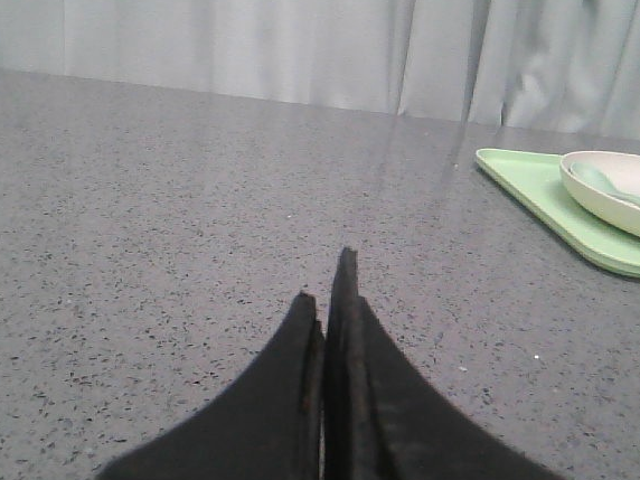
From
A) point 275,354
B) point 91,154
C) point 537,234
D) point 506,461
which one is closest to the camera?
point 506,461

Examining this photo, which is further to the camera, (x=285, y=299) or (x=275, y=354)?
(x=285, y=299)

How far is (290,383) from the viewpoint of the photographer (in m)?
0.083

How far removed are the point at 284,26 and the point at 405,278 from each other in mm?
494

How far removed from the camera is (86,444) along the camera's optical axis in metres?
0.201

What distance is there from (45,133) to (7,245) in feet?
0.712

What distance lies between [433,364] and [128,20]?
0.617m

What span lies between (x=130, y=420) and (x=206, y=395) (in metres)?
0.030

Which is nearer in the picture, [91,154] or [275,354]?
[275,354]

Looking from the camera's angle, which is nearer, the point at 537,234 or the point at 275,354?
the point at 275,354

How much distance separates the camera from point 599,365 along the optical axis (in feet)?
0.924

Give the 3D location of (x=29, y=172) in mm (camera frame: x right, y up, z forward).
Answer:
(-214, 50, 413)

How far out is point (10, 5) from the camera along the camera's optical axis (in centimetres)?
66.8

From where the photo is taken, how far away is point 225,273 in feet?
1.041

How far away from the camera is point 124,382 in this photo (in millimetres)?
230

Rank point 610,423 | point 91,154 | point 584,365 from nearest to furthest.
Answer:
1. point 610,423
2. point 584,365
3. point 91,154

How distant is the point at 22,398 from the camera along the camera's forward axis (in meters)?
0.216

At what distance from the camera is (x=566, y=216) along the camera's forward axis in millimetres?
469

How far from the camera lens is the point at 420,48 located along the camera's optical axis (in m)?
0.739

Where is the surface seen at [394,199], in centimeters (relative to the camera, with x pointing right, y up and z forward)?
(6.3, 3.4, 46.1)

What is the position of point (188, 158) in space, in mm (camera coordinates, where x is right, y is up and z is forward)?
(-115, 72, 483)

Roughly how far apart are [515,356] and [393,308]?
0.067m

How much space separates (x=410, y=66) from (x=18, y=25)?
1.649 feet
